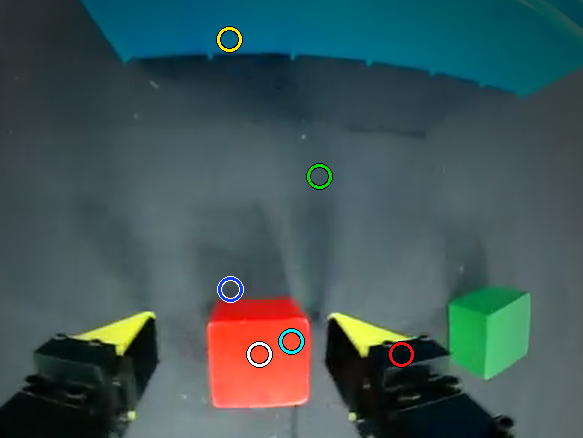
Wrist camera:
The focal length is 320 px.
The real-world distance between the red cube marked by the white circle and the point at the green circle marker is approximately 6.8 cm.
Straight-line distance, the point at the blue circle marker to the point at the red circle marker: 6.6 cm.
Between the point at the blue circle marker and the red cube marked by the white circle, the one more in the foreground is the red cube marked by the white circle.
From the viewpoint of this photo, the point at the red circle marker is 7.5 cm away.
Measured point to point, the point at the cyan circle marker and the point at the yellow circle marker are 10.8 cm apart.
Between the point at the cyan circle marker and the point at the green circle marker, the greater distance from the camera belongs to the point at the green circle marker.
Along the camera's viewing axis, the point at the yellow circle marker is 10.6 cm out.
